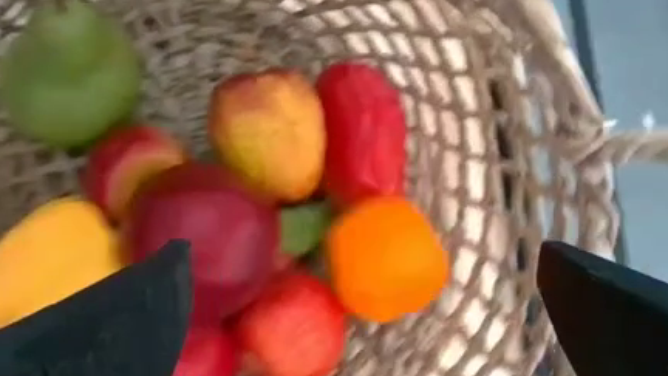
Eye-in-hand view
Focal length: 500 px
> I'd like to know the distance between the green pear at (68, 75) and the yellow pepper at (37, 259). Measure in centimeters.
9.7
> I'd like to know the distance between point (600, 217) and point (122, 304). Measure in centimeters.
19.0
> I'd like to know the distance between point (238, 345) and point (308, 149). Measure in centimeters.
11.8
> I'd like to know the distance between point (430, 17) and point (314, 129). Measure in centimeters.
9.8
> Point (122, 304) — depth? Measure in centimeters.
7.4
